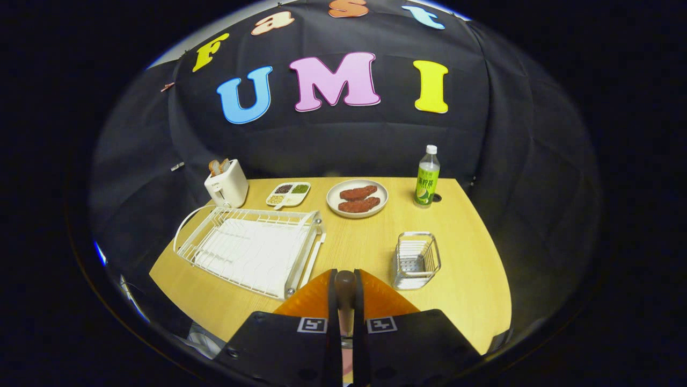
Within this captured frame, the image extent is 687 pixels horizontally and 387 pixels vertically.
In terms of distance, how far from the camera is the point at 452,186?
59.3cm

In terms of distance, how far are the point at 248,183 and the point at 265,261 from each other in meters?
0.56

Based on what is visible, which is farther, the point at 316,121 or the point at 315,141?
the point at 315,141

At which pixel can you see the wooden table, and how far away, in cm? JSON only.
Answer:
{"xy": [472, 280], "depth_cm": 28.3}

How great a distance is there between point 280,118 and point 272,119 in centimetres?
3.9

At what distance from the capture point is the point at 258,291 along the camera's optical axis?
0.31 m

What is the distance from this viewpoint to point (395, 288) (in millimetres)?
308

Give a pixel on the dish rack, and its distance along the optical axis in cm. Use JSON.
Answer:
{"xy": [251, 248], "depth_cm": 42.5}

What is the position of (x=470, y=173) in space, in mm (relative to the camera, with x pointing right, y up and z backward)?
(668, 170, -771)

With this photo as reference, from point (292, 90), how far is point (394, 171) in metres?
0.60

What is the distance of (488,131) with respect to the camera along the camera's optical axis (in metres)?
0.60

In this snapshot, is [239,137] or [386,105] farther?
[239,137]

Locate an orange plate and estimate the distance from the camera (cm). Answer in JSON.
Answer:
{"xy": [375, 298], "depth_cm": 9.2}

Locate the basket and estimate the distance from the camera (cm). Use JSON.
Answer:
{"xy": [415, 260], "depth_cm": 35.1}

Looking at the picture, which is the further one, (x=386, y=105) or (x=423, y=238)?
(x=386, y=105)

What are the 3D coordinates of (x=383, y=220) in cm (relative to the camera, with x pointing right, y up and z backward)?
(10.2, -6.3, -49.0)

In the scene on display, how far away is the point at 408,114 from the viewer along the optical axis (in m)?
0.60

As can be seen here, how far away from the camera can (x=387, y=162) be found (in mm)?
740

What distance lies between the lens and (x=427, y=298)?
27.8 centimetres

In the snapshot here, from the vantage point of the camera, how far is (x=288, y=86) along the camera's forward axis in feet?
1.74

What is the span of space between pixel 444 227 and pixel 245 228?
0.61 metres
